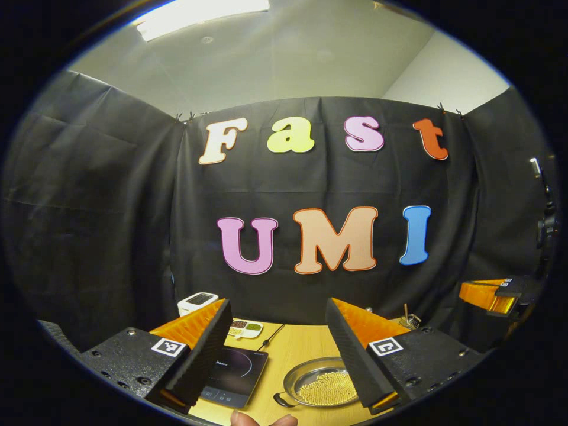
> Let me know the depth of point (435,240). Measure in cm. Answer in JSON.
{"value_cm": 64.4}
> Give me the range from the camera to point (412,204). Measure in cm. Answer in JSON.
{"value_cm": 67.3}
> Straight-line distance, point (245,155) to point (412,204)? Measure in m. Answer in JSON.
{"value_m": 0.795}
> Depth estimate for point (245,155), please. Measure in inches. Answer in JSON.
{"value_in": 33.3}
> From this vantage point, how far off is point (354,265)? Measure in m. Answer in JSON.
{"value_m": 0.703}
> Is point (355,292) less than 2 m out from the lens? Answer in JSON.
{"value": true}
